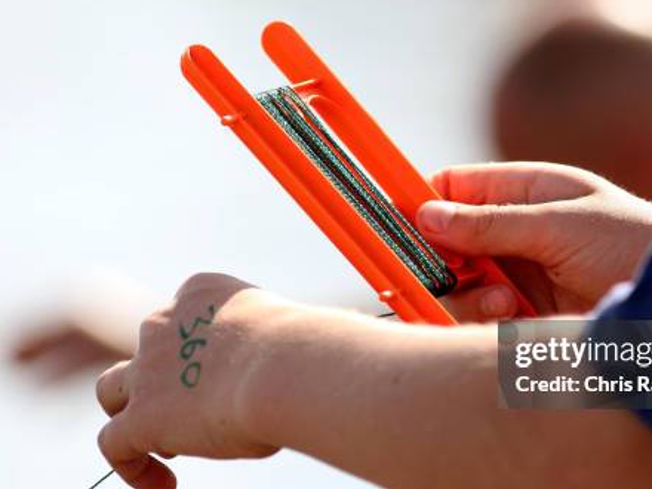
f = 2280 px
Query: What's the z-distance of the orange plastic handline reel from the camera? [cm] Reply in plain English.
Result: Depth: 89.2cm.
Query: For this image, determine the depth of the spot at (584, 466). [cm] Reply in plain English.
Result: 72.1cm.
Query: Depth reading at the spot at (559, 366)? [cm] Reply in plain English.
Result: That's 73.9cm.
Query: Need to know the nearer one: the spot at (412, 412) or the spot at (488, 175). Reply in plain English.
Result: I'd say the spot at (412, 412).
